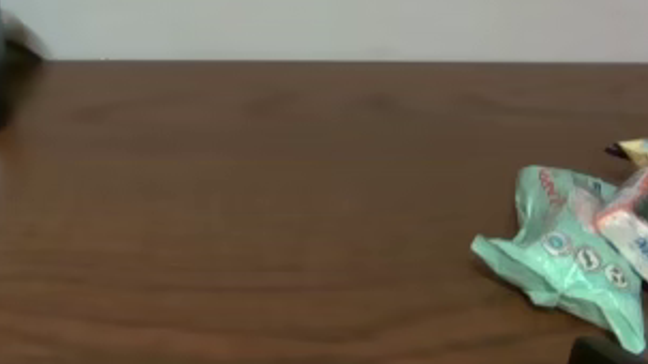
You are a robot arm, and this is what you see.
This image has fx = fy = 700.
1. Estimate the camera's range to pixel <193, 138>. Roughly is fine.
approximately 49 cm
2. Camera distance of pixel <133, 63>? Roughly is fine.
approximately 60 cm
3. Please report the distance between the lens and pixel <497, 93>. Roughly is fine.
approximately 59 cm
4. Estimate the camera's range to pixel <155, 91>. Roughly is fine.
approximately 56 cm
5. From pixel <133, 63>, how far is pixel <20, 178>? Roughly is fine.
approximately 20 cm
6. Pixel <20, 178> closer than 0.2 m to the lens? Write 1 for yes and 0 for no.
0
